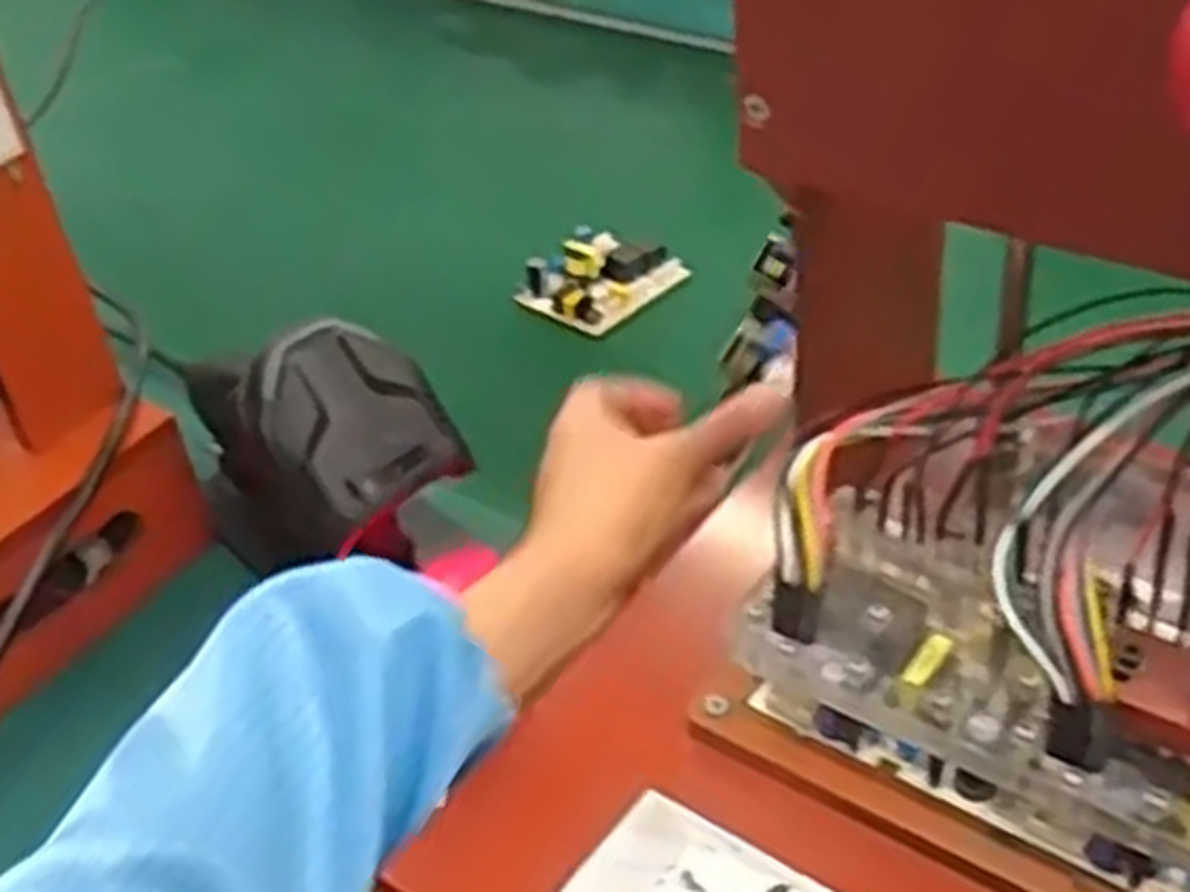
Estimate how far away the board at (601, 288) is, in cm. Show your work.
Edge pixels: (512, 298), (691, 270)
Real size ~ 10.2 cm
Size in the image = sqrt((691 - 512)**2 + (298 - 270)**2) = 181 px
Focal length ~ 1430 px
Distance = focal length * real size / size in the image = 1430 * 10.2 / 181 = 80.6 cm
